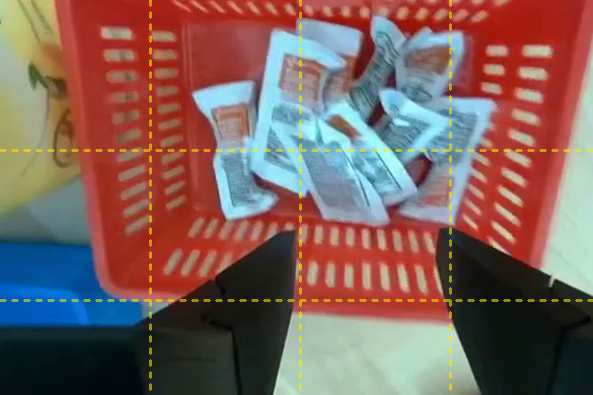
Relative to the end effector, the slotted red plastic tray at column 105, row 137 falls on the left.
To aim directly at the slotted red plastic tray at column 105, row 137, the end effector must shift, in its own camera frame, up.
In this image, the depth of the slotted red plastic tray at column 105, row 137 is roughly 13 centimetres.
